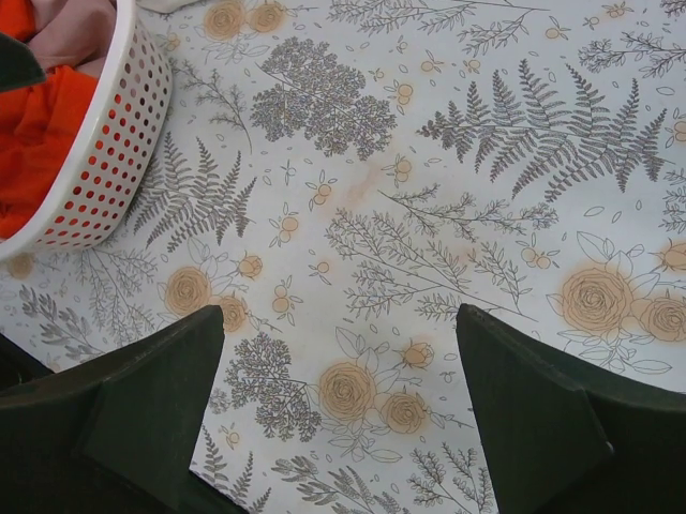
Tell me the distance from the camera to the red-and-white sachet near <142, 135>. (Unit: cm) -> not found
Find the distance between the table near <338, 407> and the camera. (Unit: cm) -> 29.0cm
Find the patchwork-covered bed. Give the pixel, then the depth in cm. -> can't see any patchwork-covered bed
